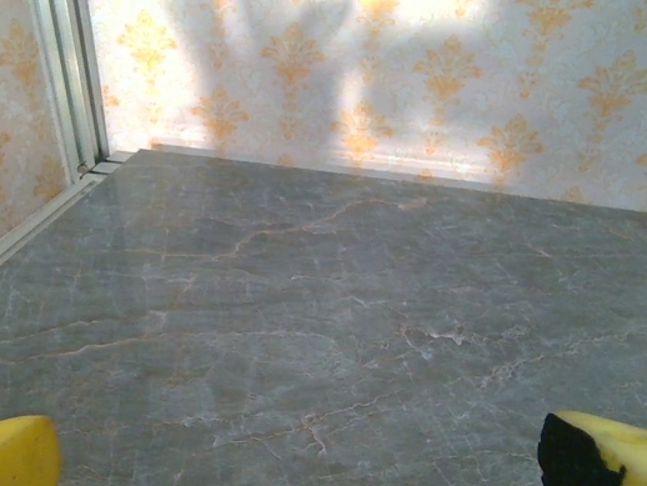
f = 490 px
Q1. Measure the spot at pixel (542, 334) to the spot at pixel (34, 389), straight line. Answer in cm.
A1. 28.3 cm

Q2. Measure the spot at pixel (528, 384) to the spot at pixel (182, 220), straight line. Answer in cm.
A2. 26.4 cm

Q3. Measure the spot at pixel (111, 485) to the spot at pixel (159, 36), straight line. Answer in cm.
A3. 40.9 cm

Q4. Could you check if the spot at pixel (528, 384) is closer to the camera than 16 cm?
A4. No

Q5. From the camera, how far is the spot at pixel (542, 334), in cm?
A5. 30.2 cm

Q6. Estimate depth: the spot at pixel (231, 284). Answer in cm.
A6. 31.6 cm

